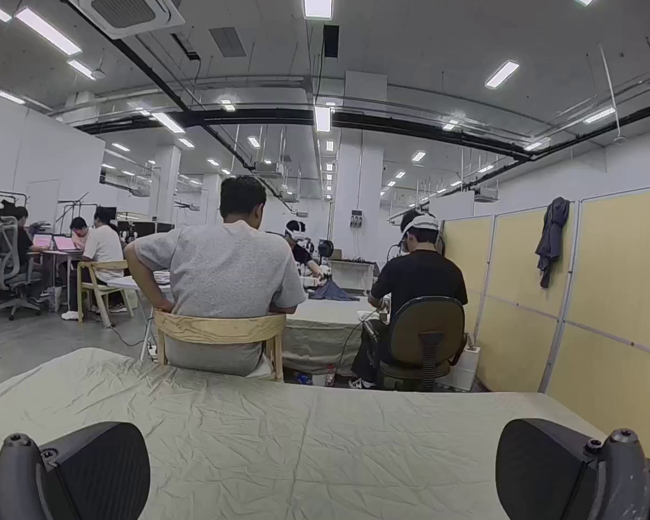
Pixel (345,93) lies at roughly 21.4 feet from the camera.
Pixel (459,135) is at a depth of 19.8 feet.
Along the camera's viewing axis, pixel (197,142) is 25.2 feet out.
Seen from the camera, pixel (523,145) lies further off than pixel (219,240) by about 18.1 feet.
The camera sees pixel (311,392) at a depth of 3.3 feet.
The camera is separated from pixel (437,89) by 22.2 feet.
